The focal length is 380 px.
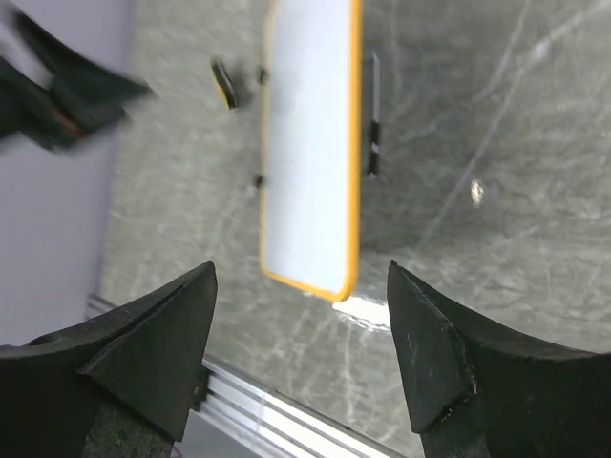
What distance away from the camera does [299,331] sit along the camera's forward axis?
49.2 centimetres

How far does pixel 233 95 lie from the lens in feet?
1.875

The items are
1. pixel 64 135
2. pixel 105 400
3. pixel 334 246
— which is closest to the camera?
pixel 105 400

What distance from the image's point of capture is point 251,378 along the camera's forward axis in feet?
1.758

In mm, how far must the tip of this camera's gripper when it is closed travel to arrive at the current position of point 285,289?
365

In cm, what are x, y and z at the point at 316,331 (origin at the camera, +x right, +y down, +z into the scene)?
(0.4, 13.3, 47.8)

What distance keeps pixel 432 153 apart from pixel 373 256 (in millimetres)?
133

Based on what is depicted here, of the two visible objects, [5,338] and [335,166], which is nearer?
[335,166]

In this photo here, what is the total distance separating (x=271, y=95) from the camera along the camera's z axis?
0.477 metres

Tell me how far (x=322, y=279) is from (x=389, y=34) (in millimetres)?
319

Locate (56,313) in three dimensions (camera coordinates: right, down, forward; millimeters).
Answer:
(-521, 175, 754)

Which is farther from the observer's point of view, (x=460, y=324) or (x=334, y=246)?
(x=334, y=246)

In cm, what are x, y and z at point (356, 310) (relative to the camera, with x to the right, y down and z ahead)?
(5.2, 9.9, 44.7)

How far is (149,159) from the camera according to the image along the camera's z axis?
2.293 feet

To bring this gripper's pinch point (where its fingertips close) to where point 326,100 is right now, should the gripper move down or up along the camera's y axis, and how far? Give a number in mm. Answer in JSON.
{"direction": "up", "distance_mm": 114}

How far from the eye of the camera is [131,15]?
30.28 inches

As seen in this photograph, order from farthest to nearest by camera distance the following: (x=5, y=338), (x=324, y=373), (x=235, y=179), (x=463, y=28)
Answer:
(x=5, y=338)
(x=235, y=179)
(x=324, y=373)
(x=463, y=28)

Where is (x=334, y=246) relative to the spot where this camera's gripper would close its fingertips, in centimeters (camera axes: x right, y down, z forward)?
(2.0, -0.5, 11.3)

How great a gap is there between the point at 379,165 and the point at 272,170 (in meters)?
0.132

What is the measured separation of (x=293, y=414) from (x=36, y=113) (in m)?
0.440

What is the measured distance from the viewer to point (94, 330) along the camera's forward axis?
0.271 ft

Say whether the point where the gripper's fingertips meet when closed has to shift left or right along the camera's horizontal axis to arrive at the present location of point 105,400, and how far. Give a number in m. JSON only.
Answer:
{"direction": "left", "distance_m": 0.035}

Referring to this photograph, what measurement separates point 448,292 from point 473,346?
34.0 cm

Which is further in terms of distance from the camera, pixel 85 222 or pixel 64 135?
pixel 85 222

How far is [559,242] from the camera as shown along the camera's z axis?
1.106ft

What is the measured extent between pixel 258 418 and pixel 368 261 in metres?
0.279

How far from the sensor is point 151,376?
92mm
